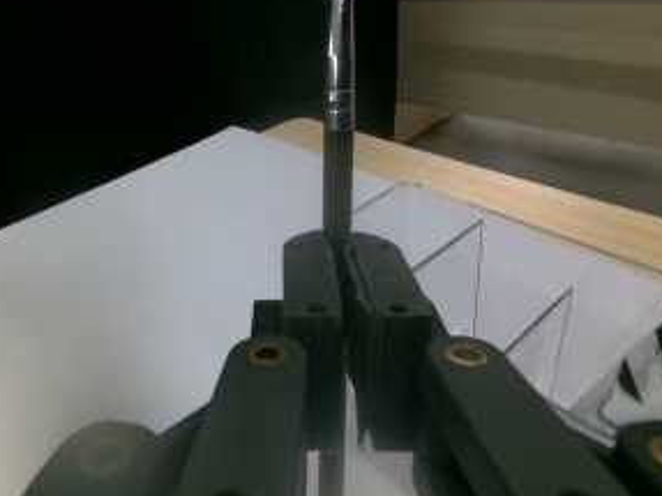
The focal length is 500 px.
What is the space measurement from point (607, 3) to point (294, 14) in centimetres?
74.2

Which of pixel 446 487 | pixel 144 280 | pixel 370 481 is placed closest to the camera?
pixel 446 487

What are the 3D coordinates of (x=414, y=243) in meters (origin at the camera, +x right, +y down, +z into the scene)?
(0.040, -0.002, 0.250)

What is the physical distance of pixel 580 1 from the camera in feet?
4.042

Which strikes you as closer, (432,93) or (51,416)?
(51,416)

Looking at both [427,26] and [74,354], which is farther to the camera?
[427,26]

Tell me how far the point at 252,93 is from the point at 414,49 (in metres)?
0.792

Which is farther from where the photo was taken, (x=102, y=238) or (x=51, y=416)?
(x=102, y=238)

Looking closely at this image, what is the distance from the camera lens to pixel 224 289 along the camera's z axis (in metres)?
0.349

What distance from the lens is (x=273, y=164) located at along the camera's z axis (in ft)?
1.641

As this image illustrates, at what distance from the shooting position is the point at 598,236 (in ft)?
1.273

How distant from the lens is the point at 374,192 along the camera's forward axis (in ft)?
1.418

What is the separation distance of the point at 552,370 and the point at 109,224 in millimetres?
377

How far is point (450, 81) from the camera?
1571mm

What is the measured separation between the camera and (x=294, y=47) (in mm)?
1045

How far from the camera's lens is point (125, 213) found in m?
0.457

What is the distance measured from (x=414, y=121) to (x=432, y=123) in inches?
5.68

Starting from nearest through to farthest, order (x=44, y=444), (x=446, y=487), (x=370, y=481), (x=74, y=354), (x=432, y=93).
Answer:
(x=446, y=487) < (x=370, y=481) < (x=44, y=444) < (x=74, y=354) < (x=432, y=93)

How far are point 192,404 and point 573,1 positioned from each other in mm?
1355

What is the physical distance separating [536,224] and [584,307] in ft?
0.734

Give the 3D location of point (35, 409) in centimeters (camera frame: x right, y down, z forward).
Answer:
(-17.1, 9.4, 27.7)

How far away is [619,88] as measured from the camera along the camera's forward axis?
127.5 cm

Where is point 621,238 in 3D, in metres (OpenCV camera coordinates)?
(0.212, -0.007, 0.383)
